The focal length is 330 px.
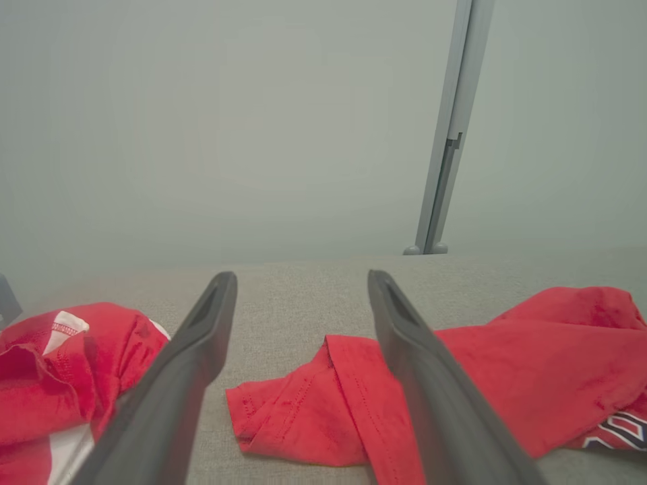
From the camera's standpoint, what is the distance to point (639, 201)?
0.867 meters

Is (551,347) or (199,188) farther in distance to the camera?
(199,188)

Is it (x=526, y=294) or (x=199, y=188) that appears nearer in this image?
(x=526, y=294)

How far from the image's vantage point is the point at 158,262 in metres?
0.716

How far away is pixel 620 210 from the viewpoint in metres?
0.869

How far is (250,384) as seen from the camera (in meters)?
0.255

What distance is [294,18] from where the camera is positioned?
0.579m

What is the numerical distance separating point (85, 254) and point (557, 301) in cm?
82.2

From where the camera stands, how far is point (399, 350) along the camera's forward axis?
0.078m

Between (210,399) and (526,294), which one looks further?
(526,294)

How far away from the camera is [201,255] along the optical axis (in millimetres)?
734

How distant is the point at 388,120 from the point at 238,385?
59.2 cm

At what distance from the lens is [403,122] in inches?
27.14

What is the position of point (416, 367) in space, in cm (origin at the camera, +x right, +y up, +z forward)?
(2.0, -2.7, 7.1)

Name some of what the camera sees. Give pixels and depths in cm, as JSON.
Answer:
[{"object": "doubled hem", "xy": [280, 418], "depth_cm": 22.7}]

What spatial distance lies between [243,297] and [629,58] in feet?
3.015

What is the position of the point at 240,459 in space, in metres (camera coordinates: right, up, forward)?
(-0.056, -0.148, 0.214)

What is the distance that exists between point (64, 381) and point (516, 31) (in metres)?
0.858
